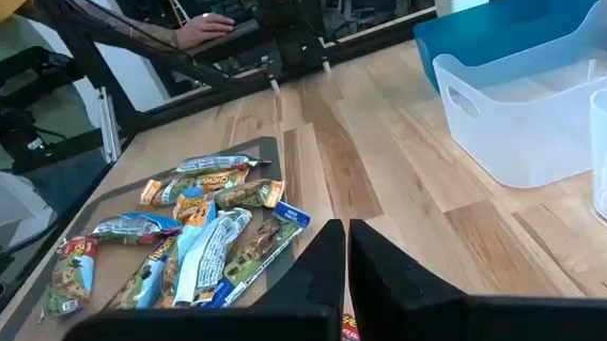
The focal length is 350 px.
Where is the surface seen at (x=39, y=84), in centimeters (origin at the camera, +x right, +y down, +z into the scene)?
(-60.4, -19.5, 79.6)

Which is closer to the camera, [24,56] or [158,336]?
[158,336]

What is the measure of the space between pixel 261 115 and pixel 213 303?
38.3cm

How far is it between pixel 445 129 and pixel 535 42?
150 millimetres

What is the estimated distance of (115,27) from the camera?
0.640 meters

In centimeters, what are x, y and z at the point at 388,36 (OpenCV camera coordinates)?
(16.4, -25.8, 67.1)

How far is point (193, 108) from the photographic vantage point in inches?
28.20

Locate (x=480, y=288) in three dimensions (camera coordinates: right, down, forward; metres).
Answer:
(0.111, 0.074, 0.215)

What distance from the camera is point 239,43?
90.1 cm

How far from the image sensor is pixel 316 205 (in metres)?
0.339

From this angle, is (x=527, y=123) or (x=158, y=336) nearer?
(x=158, y=336)

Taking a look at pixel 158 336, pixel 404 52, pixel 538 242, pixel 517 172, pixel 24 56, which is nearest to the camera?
pixel 158 336

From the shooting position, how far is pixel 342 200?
1.089 ft

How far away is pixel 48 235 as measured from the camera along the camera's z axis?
1.529 ft

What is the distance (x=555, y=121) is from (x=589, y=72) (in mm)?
215

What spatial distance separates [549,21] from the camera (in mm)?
375

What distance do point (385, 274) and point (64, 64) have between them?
1.000 m

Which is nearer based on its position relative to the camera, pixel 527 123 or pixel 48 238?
pixel 527 123

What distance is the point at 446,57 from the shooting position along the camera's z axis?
13.04 inches

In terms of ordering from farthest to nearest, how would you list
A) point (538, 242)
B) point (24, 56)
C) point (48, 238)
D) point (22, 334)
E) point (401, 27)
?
1. point (24, 56)
2. point (401, 27)
3. point (48, 238)
4. point (22, 334)
5. point (538, 242)

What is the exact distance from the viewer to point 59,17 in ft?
2.011

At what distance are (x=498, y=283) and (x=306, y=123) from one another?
34.0 centimetres

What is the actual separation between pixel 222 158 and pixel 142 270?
171 mm
